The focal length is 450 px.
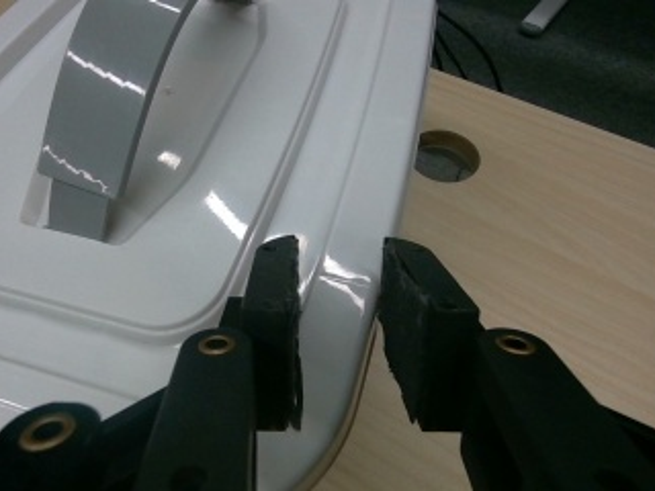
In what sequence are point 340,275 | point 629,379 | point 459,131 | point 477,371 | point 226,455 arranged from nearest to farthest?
point 226,455
point 477,371
point 340,275
point 629,379
point 459,131

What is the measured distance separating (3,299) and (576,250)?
0.289 meters

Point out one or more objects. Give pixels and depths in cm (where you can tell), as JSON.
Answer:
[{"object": "grey handle", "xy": [113, 101], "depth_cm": 11.9}, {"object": "white lid", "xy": [175, 277]}]

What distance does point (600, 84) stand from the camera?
1.348m

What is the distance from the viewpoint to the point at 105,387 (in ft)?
0.316

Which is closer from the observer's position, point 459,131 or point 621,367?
point 621,367

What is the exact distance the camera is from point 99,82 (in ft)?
0.387

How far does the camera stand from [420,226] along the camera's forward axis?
285mm

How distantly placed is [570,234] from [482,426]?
250 mm

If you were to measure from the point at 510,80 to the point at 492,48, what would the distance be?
0.159 m

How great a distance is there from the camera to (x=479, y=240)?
28.0 centimetres

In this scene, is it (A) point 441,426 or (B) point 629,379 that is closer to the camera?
(A) point 441,426

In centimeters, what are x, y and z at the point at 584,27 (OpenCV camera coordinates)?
(83.8, -71.4, 150.0)

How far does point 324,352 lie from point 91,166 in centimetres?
8.5

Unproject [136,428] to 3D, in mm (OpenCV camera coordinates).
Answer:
(-27, 26, 61)

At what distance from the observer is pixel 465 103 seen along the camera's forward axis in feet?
1.140

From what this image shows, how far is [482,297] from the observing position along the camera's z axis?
259 millimetres

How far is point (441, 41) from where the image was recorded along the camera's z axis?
145.4 centimetres
